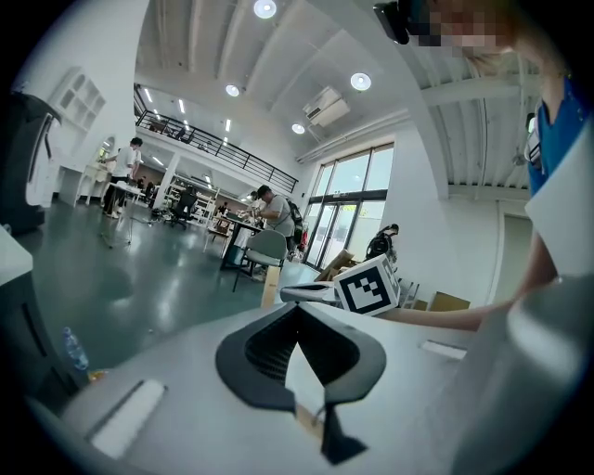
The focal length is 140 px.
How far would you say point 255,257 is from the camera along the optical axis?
5.234 ft

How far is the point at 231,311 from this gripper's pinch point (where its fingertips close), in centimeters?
130.4

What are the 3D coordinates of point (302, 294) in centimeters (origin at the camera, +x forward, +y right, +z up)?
(22.2, 1.2, -10.2)

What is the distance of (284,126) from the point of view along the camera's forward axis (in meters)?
5.87

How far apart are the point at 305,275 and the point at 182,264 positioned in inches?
105.15

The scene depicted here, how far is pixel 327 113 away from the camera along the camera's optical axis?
3.82 metres

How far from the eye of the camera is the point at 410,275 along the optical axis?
6.821 ft

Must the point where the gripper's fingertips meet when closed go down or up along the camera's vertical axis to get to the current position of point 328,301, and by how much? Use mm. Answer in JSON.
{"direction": "down", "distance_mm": 44}

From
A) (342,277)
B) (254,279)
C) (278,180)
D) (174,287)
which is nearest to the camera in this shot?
(342,277)

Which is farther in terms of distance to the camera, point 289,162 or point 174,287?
point 289,162

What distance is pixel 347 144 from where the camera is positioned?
4.46 metres

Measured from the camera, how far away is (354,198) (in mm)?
4032

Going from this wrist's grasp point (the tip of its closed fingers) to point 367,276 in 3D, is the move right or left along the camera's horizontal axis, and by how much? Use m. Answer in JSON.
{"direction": "right", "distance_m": 0.081}

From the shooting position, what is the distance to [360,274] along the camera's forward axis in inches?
6.41

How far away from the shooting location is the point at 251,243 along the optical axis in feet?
4.75

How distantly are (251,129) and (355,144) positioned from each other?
450.7cm

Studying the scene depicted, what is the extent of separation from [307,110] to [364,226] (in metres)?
4.32

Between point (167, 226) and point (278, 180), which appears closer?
point (167, 226)

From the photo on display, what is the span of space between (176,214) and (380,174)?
583.4 cm

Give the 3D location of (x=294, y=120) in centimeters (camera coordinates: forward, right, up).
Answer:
(526.5, -1.7, 507.2)

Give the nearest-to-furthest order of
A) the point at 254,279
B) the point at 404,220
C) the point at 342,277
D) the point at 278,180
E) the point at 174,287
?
the point at 342,277 < the point at 174,287 < the point at 254,279 < the point at 404,220 < the point at 278,180

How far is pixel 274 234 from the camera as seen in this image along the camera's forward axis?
55.58 inches

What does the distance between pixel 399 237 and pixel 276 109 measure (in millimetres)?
6810

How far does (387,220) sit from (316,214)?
286.1 centimetres

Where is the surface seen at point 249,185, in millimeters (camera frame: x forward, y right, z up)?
(5763, -1995, 2106)

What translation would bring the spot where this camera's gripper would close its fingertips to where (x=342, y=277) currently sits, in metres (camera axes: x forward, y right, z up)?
(0.062, 0.054, -0.004)

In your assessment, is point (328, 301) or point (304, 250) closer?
point (328, 301)
